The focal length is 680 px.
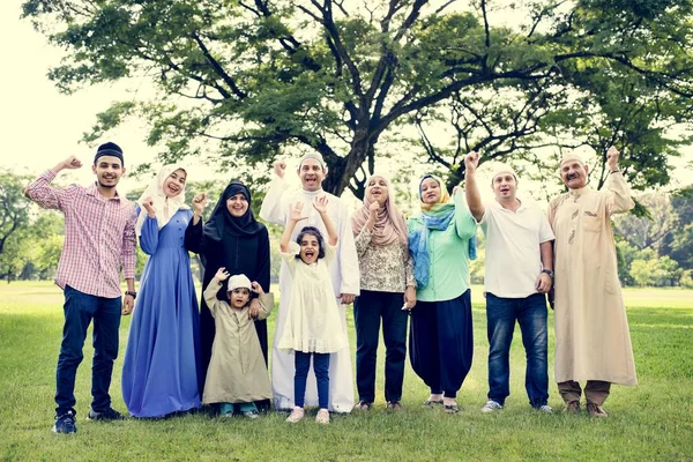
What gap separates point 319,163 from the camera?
6.16 meters

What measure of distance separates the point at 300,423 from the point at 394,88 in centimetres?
1322

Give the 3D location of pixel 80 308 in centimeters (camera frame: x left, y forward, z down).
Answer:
(202, 520, 59)

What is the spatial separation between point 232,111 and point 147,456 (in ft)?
39.6

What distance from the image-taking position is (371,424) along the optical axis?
5.32 m

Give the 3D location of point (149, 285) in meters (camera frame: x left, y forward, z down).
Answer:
(1.66, 5.77, 0.46)

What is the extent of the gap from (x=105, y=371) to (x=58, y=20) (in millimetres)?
11867

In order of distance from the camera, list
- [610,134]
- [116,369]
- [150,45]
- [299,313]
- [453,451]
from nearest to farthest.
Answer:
[453,451], [299,313], [116,369], [150,45], [610,134]

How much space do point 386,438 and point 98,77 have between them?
12808 mm

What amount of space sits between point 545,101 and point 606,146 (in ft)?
7.21

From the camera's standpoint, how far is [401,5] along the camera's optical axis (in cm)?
1680

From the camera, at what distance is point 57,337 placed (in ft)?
42.3

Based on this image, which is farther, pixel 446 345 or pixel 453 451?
pixel 446 345

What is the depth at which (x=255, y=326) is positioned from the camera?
5934 millimetres

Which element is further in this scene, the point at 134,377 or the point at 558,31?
the point at 558,31

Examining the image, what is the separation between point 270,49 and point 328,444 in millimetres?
13172

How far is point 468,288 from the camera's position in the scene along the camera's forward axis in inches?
245

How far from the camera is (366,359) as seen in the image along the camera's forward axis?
606 centimetres

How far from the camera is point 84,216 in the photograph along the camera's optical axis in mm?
5367

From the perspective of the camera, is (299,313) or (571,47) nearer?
(299,313)

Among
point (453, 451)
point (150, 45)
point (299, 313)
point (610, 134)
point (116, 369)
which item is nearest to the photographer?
point (453, 451)

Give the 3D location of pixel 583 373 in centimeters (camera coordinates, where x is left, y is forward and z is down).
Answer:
(-195, 562, 117)

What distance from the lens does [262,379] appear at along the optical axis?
226 inches
